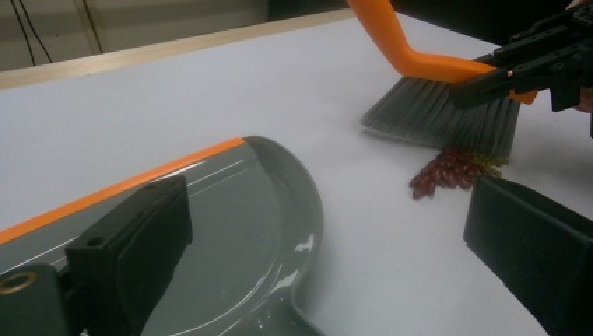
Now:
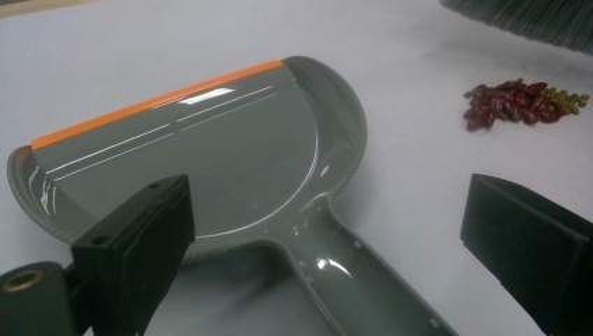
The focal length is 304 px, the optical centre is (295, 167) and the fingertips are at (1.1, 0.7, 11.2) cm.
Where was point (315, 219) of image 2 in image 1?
[278, 310]
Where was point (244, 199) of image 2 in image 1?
[212, 288]
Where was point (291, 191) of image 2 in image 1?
[255, 279]
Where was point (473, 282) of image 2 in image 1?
out of view
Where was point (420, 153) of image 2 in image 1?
[374, 225]
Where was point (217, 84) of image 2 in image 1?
[191, 162]
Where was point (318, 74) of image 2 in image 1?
[274, 152]
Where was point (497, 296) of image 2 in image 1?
out of view
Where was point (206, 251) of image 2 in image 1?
out of view
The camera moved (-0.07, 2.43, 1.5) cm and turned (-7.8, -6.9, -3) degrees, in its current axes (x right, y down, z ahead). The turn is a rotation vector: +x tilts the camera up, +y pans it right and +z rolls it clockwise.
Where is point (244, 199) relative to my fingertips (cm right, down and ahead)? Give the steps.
Match in image 1: (212, 288)
Lens distortion: small
Corrected for the turn = (212, 288) rotated by (7.8, 6.9, 3) degrees = (248, 237)
Parallax in y = 237 - 199 = 38 px
Pixels from centre = 237 - 167 = 70 px
Depth = (focal length * move down - pixels from centre * move ahead) / parallax = (304 * 2.43 - 70 * 1.5) / 38 = (738.72 - 105) / 38 = 633.72 / 38 = 16.7 cm
Right of the camera = (x - centre x) * depth / focal length = (244 - 295) * 16.7 / 304 = -2.8 cm
Down from the camera = (y - centre y) * depth / focal length = (199 - 167) * 16.7 / 304 = 1.8 cm
From the fingertips = (right, down, depth) - fingertips = (-2.8, 1.8, 16.7) - (1.1, 0.7, 11.2) = (-3.9, 1.1, 5.5) cm
Between the fingers? no
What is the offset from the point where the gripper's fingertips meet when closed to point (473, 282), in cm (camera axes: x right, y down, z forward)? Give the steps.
Match in image 1: out of view, so can't triangulate
Depth ≈ 14.0 cm
Right of the camera = (x - centre x) * depth / focal length = (473 - 295) * 14.0 / 304 = 8.2 cm
Down from the camera = (y - centre y) * depth / focal length = (282 - 167) * 14.0 / 304 = 5.3 cm
From the fingertips = (right, down, depth) - fingertips = (8.2, 5.3, 14.0) - (1.1, 0.7, 11.2) = (7.1, 4.6, 2.8) cm
Between the fingers? no
